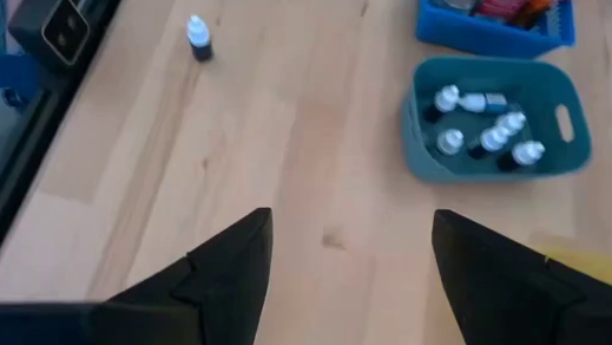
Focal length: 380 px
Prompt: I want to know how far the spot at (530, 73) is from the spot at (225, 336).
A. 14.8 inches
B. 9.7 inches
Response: A

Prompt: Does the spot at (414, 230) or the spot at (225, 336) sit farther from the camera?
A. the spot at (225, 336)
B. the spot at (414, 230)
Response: B

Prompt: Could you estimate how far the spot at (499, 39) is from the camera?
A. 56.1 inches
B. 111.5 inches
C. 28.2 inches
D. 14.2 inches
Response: D

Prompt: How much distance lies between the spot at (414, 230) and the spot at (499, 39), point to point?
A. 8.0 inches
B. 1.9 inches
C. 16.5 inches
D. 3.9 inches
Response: A

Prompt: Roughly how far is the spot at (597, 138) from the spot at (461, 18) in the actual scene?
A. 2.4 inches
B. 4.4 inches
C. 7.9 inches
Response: C

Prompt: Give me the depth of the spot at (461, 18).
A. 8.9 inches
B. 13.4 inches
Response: B

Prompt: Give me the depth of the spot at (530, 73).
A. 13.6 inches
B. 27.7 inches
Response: A

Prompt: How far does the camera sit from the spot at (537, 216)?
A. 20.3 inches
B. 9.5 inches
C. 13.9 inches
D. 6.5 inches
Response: C

